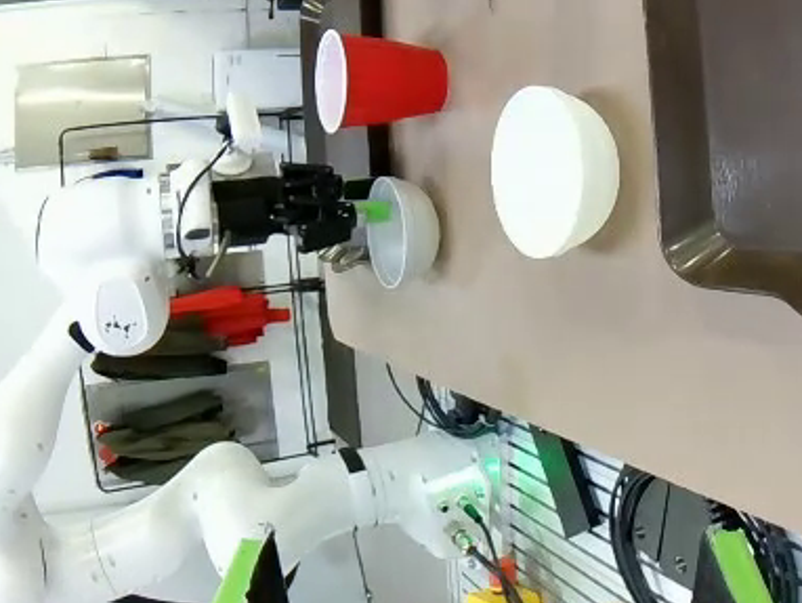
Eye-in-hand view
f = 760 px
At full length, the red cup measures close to 0.125 meters.
